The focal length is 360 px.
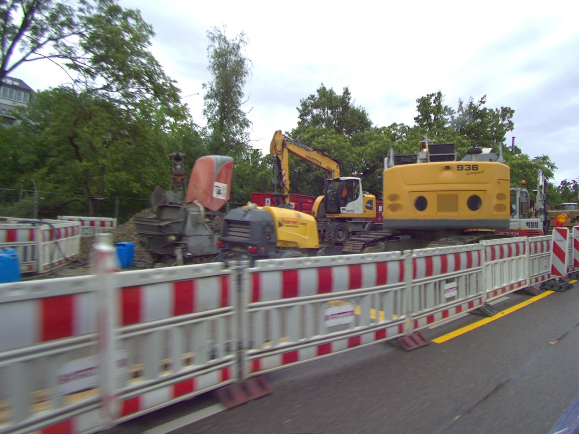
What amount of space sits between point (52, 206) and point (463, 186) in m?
19.5

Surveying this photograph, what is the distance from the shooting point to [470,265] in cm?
533

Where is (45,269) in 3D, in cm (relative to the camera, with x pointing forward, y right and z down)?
(800, -524, 110)

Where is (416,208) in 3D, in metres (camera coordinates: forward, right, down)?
(8.48, 3.06, -0.19)

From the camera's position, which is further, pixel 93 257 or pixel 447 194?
pixel 93 257

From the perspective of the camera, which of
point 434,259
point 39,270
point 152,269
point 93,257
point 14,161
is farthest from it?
point 14,161

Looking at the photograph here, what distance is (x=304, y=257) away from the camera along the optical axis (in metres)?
8.12

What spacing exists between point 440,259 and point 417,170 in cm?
419

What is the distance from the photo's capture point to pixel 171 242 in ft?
27.9

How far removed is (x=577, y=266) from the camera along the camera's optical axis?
29.1 feet

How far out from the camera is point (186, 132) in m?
22.6

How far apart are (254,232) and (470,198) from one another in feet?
16.3

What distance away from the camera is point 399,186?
8.76 metres

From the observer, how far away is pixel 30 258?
8005mm

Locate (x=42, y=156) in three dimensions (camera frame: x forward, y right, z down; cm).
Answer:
(4128, -2754, -648)

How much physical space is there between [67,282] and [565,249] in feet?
35.8

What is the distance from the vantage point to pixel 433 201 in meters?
8.20

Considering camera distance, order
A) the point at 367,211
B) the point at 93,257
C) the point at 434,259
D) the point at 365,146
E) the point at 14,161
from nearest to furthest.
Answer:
1. the point at 434,259
2. the point at 93,257
3. the point at 367,211
4. the point at 365,146
5. the point at 14,161

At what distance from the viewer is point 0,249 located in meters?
6.78

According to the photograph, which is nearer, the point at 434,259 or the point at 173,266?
the point at 434,259

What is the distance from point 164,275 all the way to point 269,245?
250cm

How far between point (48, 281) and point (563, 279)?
10.9 metres

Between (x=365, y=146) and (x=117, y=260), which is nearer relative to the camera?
(x=117, y=260)
